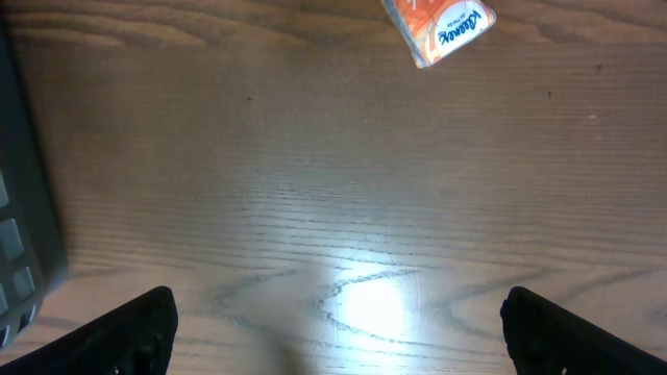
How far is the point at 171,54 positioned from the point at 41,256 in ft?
0.605

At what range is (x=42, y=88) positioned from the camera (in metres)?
0.256

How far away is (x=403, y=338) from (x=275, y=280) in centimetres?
12.7

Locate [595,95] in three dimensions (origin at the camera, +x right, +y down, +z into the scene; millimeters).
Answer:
(194, -70, 250)

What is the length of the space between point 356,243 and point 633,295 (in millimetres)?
244

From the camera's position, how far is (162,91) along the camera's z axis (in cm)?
25.5

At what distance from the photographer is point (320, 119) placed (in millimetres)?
258

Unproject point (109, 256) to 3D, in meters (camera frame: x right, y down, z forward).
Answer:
(-0.196, 0.059, 0.290)

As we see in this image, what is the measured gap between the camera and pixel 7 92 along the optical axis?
0.239 m

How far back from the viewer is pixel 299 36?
244 millimetres

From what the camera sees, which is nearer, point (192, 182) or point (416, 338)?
point (192, 182)

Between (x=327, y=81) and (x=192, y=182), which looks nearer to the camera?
(x=327, y=81)

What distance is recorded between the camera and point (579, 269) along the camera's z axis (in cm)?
28.5

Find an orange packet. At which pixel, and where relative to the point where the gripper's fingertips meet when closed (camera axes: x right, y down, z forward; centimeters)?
(440, 27), offset (6.5, -13.3, 11.3)

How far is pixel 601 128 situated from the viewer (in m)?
0.256

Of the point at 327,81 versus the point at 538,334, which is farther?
the point at 327,81

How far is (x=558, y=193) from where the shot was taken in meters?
0.269

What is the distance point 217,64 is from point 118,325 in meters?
0.216
